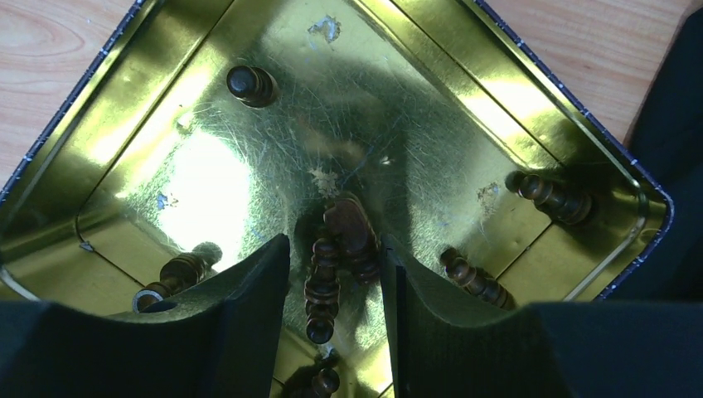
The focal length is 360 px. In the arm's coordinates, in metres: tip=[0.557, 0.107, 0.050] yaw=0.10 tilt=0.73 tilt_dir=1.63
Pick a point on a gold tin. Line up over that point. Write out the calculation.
Gold tin: at (207, 166)
Going straight down, the gripper lands at: (334, 243)
Error right in the picture ≈ -0.056 m
Error up in the picture ≈ 0.032 m
Picture right, in the arm's axes = (cos(yaw), sin(yaw)) = (cos(0.10), sin(0.10)) = (0.995, 0.100)
Picture up, in the arm's axes = (-sin(yaw), cos(yaw)) = (-0.100, 0.995)
Move = error right × picture right + error up × picture up = -0.056 × (0.995, 0.100) + 0.032 × (-0.100, 0.995) = (-0.059, 0.026) m
Target = tip + move = (0.557, 0.107) + (-0.059, 0.026) = (0.498, 0.133) m
Length of the move = √((-0.059)² + 0.026²) = 0.064 m
Already lined up (within 0.02 m)? 0.064 ≥ 0.02, so no
